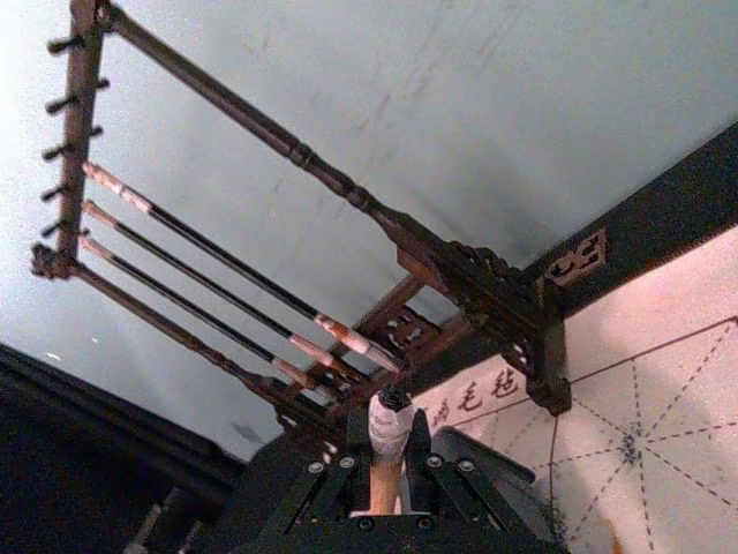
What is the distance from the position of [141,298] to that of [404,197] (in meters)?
0.439

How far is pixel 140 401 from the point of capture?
36.53 inches

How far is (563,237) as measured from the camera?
14.33 inches

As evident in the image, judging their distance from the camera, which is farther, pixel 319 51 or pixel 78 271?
pixel 78 271

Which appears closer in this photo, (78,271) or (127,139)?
(78,271)

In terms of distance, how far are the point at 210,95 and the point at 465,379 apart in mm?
271

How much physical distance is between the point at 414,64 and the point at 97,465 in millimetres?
959

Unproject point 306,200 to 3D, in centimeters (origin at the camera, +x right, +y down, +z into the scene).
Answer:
(-5.6, -7.2, 42.2)

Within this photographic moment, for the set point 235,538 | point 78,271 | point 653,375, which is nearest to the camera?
point 653,375

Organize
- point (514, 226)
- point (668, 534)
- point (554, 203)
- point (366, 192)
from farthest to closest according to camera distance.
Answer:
1. point (514, 226)
2. point (554, 203)
3. point (366, 192)
4. point (668, 534)

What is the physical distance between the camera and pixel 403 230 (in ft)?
0.853

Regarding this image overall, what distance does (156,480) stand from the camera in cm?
91.4

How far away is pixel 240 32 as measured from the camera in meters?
0.328

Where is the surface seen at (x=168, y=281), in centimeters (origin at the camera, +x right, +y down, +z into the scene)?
(-25.6, 0.5, 58.7)

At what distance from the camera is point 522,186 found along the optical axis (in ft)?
1.134

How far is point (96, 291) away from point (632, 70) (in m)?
0.705

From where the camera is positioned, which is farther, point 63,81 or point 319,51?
point 63,81

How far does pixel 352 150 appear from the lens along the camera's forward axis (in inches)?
14.56

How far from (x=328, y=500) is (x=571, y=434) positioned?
0.535 feet

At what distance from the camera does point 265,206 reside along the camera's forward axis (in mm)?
442

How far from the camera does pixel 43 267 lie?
397 millimetres

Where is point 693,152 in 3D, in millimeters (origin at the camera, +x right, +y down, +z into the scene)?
(207, -79, 285)

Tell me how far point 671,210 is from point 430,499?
0.237m
